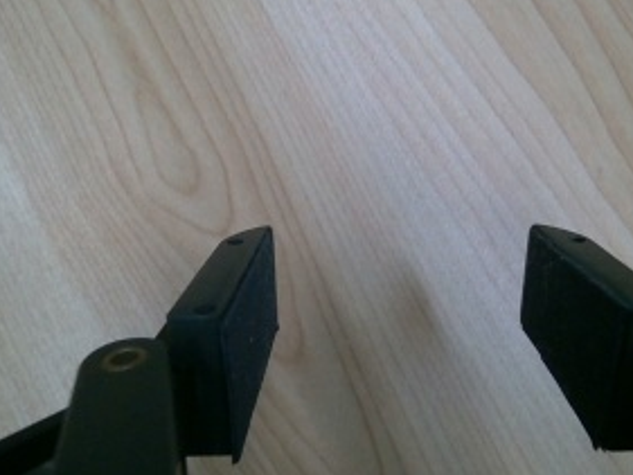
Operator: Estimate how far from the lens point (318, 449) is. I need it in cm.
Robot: Somewhere near 12.2 cm.
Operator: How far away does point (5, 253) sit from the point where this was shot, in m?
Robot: 0.123 m or so.
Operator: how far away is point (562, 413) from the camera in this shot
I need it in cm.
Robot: Somewhere near 12.9 cm.
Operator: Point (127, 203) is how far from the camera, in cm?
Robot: Maybe 12.7 cm.
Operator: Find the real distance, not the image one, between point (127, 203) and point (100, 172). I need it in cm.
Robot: Straight line: 1.1 cm.
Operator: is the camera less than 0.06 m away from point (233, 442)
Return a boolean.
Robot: false
